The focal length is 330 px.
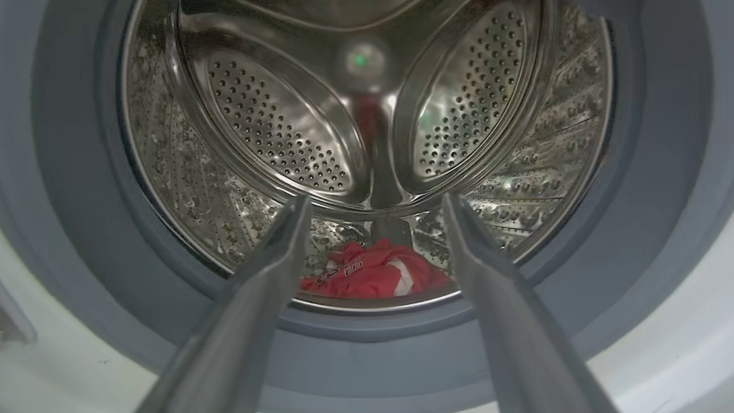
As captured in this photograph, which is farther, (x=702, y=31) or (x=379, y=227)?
(x=379, y=227)

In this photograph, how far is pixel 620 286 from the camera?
0.594 feet

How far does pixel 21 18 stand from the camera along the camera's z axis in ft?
0.335

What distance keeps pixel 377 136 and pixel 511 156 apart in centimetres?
21.0

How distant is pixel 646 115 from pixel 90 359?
341 millimetres

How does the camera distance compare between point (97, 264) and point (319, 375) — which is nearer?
point (97, 264)

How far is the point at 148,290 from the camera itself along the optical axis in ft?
0.670

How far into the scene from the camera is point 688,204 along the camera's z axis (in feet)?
0.471

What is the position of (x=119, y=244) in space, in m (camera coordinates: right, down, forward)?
(-0.138, 0.021, 0.193)

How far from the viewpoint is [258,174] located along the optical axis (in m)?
0.568

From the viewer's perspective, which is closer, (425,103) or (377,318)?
(377,318)

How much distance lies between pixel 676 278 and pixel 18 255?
0.326m

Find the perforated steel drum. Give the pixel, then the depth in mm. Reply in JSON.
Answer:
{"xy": [271, 132], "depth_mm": 542}

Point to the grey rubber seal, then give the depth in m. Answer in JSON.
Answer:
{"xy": [74, 186], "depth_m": 0.158}

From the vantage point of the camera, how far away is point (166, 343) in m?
0.197

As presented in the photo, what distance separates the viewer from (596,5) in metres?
0.151

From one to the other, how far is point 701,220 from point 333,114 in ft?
1.459

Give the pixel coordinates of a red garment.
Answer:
(372, 276)

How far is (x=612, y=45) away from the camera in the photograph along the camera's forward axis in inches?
6.72

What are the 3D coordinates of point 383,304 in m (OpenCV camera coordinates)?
(0.015, 0.089, 0.309)
